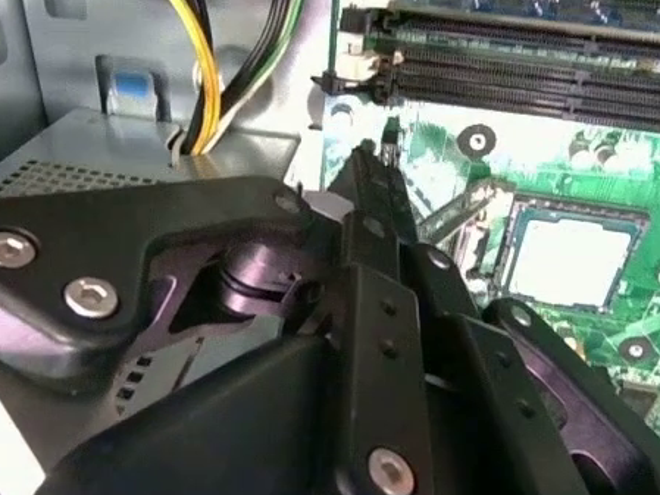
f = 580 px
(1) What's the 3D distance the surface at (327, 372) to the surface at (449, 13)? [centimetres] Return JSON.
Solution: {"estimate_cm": 9.3}
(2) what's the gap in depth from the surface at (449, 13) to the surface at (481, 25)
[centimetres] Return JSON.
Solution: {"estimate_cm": 2.3}
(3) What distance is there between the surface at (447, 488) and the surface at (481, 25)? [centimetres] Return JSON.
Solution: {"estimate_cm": 12.6}
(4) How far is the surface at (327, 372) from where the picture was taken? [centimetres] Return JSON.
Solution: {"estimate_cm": 8.4}
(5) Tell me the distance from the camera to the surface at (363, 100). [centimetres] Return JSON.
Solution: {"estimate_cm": 18.2}
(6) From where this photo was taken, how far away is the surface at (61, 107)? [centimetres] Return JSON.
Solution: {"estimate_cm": 21.3}
